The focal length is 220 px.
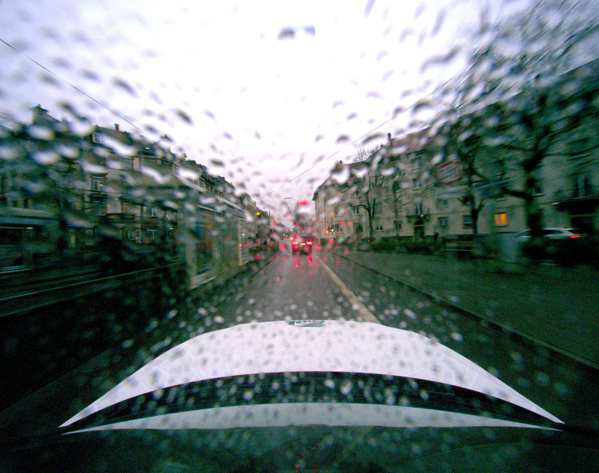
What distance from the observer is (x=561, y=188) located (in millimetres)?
22012

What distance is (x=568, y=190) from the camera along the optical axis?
21.6 m

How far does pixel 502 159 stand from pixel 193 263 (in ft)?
23.9

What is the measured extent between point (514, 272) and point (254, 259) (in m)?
10.3

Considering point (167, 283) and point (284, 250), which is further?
point (284, 250)

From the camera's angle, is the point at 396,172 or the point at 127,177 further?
the point at 396,172

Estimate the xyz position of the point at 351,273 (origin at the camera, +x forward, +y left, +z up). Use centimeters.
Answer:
(896, -190, -153)

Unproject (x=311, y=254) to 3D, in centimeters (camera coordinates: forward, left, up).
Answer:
(1961, -71, -169)

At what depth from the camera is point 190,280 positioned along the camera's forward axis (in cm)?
487

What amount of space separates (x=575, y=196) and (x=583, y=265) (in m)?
22.0

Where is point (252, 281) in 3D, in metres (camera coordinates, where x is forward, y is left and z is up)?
(7.70, 1.76, -1.58)

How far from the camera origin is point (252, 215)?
14.3 m

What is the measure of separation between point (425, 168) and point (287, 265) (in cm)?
816

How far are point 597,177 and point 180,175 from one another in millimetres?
32686

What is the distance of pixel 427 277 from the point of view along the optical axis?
7144 millimetres

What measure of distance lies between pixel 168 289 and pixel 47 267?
11836 mm

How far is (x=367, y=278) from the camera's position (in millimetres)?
7856

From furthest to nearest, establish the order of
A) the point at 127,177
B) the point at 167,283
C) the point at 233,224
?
the point at 233,224
the point at 127,177
the point at 167,283

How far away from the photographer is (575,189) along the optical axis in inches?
810

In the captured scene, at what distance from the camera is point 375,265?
1057 centimetres

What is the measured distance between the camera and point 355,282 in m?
7.22

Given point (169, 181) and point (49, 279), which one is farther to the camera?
point (49, 279)

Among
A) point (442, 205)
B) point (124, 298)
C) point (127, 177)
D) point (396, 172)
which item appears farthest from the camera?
point (442, 205)
